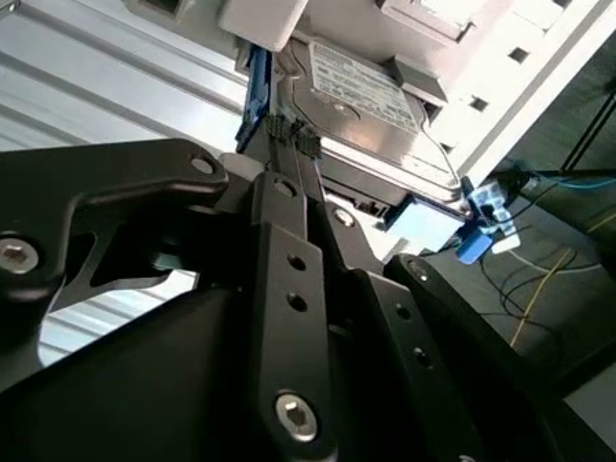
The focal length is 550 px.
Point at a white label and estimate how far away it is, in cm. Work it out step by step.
Position in the image: (358, 85)
Edges: (312, 64), (410, 111)
Size in the image = √((410 - 312)² + (111 - 64)²) = 109 px
Real size ≈ 5.9 cm
Distance = focal length × real size / size in the image = 550 × 5.9 / 109 = 29.8 cm
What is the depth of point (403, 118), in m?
0.28
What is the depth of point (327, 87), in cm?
26.8
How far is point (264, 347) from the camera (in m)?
0.07
